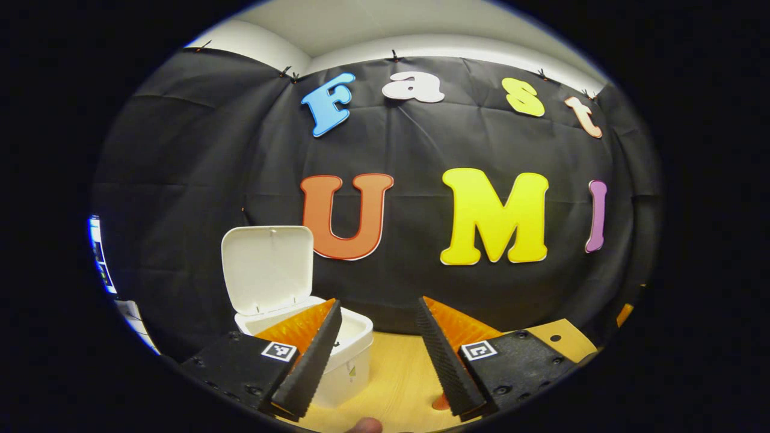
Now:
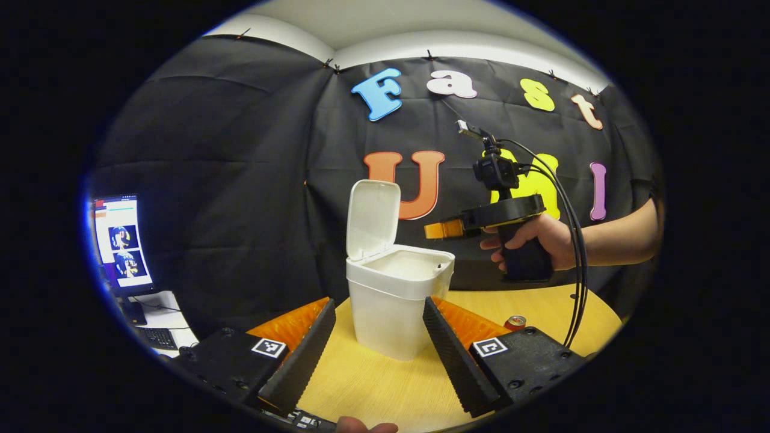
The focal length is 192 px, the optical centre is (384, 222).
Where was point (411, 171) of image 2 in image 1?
[351, 199]
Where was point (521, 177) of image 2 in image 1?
[496, 204]
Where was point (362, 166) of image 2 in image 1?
[298, 193]
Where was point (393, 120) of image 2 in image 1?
[338, 135]
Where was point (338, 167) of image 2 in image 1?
[273, 193]
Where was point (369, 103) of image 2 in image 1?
[315, 116]
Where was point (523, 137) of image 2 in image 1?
[502, 149]
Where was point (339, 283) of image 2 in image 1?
hidden
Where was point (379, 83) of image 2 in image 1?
[330, 91]
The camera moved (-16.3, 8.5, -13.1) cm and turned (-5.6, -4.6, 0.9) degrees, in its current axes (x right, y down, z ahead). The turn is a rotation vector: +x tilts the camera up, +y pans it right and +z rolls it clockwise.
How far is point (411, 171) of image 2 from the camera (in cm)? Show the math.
Same point in image 1: (351, 199)
Lens distortion: too large to triangulate
Estimated depth ≈ 70.4 cm
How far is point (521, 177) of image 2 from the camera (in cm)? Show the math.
Same point in image 1: (496, 204)
Lens distortion: too large to triangulate
Estimated depth ≈ 57.0 cm
